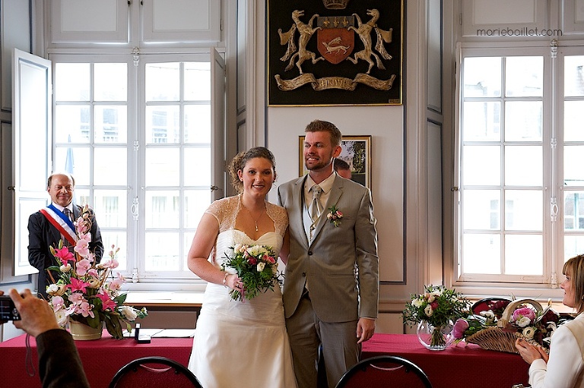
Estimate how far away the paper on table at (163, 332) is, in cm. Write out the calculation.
Opposite edges: (123, 332), (194, 333)
Actual span ≈ 37.6 cm
Span in pixels = sqrt((194 - 123)^2 + (333 - 332)^2) = 71 px
Focal length ≈ 670 px
Distance from the camera = focal length * actual span / span in pixels = 670 * 37.6 / 71 = 354.8 cm
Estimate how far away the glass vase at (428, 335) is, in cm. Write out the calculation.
Opposite edges: (416, 335), (452, 335)
Actual span ≈ 17.5 cm
Span in pixels = 452 - 416 = 36 px
Distance from the camera = focal length * actual span / span in pixels = 670 * 17.5 / 36 = 325.7 cm
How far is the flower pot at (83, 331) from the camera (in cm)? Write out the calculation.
Opposite edges: (68, 329), (101, 333)
Actual span ≈ 16.5 cm
Span in pixels = sqrt((101 - 68)^2 + (333 - 329)^2) = 33 px
Distance from the camera = focal length * actual span / span in pixels = 670 * 16.5 / 33 = 335.0 cm
